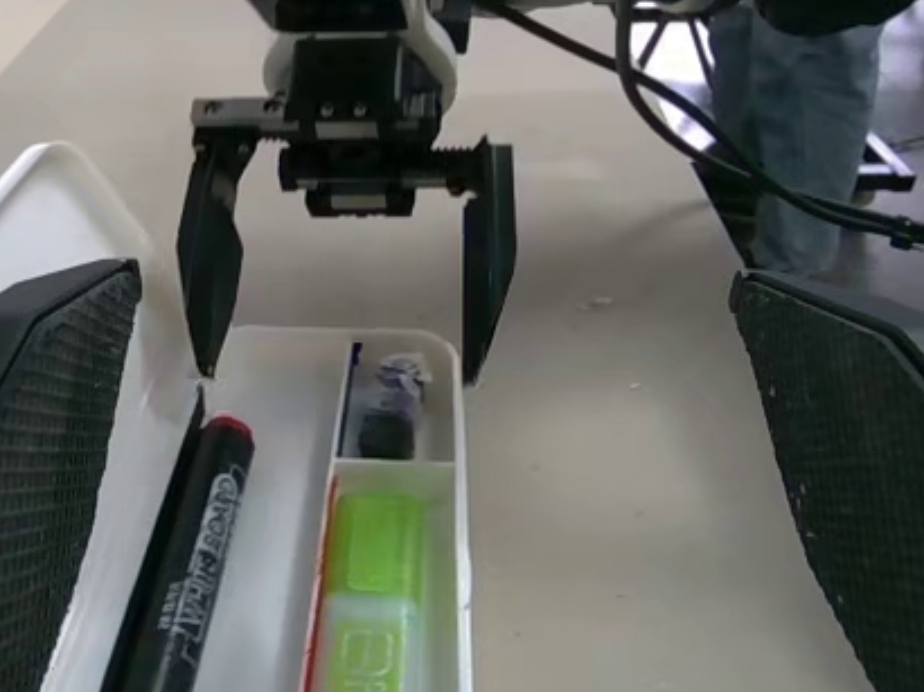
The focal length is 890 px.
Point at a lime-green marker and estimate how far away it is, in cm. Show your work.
Position in the image: (368, 645)
Edge pixels: (321, 632), (418, 636)
Size in the image = sqrt((418 - 321)^2 + (636 - 632)^2) = 97 px
True size: about 2.4 cm
Depth = focal length * true size / size in the image = 890 * 2.4 / 97 = 22.0 cm
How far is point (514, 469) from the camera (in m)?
0.275
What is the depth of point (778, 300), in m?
0.093
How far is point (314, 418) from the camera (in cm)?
29.0
